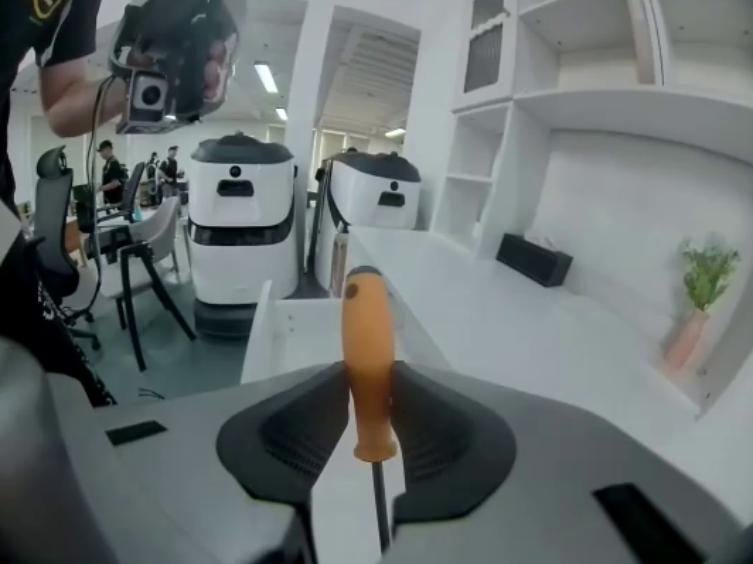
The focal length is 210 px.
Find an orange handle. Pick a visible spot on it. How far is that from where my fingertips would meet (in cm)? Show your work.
Where the fingertips would meet: at (364, 357), depth ≈ 10.7 cm
Orange handle: at (368, 361), depth ≈ 10.2 cm
Forward = object depth - fingertip depth = 10.2 - 10.7 = -0.5 cm
Right of the fingertips ≈ 0.2 cm
Down from the fingertips ≈ 0.0 cm
Total distance = √(forward² + right² + down²) = √((-0.5)² + 0.2² + 0.0²) = 0.5 cm
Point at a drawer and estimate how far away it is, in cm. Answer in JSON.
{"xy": [282, 320], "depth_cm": 38.7}
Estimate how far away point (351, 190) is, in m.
1.071
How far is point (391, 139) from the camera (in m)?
4.258
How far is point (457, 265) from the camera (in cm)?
58.4
